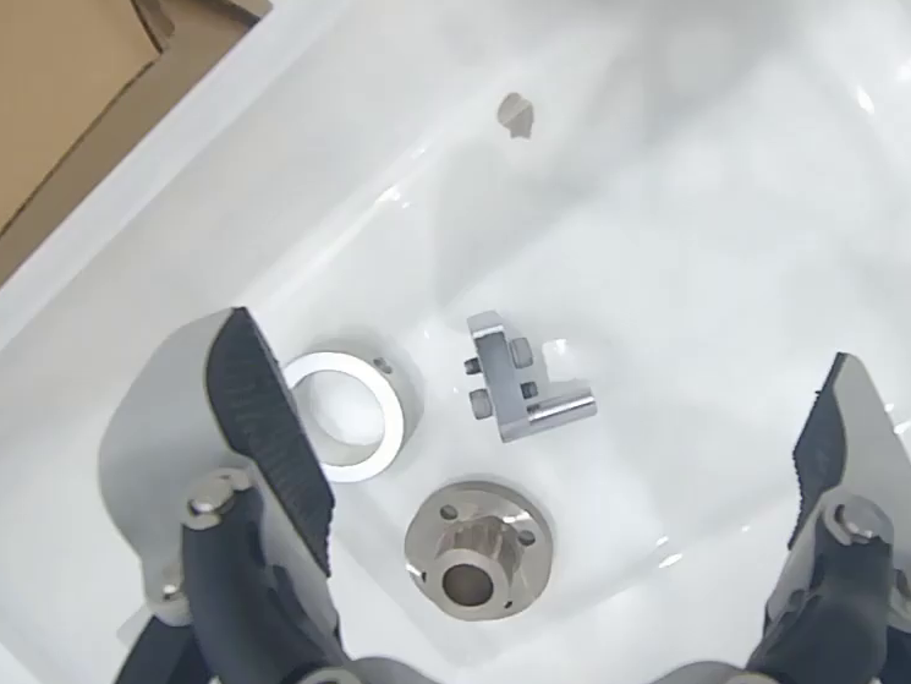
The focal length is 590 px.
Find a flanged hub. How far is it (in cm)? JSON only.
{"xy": [479, 551], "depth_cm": 20.4}
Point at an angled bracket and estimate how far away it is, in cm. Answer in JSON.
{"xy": [525, 389], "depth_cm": 18.9}
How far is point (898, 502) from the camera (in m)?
0.090
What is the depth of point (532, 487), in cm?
21.4
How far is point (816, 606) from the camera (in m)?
0.074
